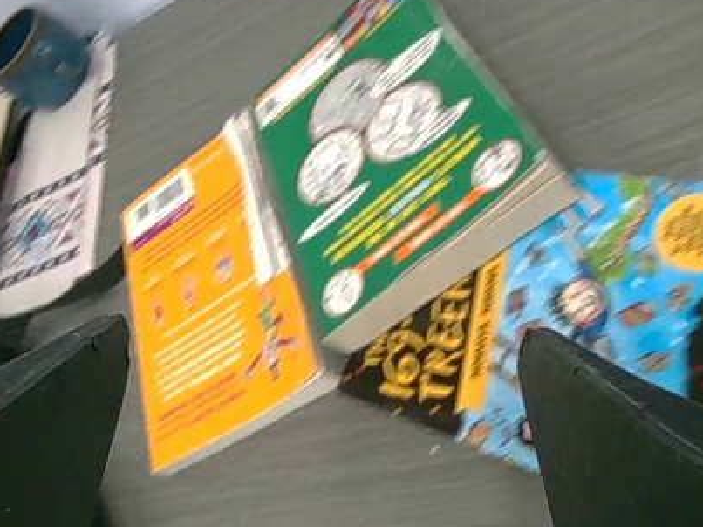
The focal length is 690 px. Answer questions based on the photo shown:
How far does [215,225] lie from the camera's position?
16.64 inches

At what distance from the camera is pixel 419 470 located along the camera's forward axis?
31.5 centimetres

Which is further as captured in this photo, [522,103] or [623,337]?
[522,103]

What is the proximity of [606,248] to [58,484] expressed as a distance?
0.770ft

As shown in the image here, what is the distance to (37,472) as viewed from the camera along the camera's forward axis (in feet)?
0.34

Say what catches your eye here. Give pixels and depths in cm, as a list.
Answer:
- green book [393, 159]: 33.7 cm
- orange book [210, 299]: 40.5 cm

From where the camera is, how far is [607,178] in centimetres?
29.3

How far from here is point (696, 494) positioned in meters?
0.08

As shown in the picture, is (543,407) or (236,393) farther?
(236,393)

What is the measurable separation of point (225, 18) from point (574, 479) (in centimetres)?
49.4

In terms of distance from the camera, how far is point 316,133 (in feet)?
1.27

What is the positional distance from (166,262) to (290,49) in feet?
0.56

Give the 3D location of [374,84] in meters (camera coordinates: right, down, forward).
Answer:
(0.012, -0.097, 0.370)

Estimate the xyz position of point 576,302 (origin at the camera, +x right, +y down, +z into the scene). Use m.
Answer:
(0.092, 0.016, 0.283)

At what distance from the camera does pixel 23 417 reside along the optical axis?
9.9 cm

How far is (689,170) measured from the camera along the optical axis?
298 millimetres

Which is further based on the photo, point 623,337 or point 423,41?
point 423,41

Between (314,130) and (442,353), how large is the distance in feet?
0.50
